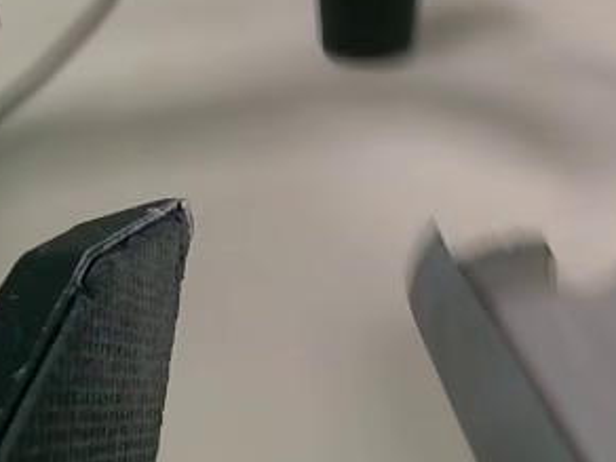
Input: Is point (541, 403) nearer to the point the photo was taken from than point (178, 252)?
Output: no
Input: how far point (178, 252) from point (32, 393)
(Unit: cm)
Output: around 3.5 centimeters
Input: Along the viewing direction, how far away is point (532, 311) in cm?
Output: around 29.3 centimeters
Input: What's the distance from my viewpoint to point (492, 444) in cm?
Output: around 23.6 centimeters
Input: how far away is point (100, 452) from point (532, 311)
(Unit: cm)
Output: around 24.0 centimeters
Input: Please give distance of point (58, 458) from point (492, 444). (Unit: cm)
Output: around 18.8 centimeters
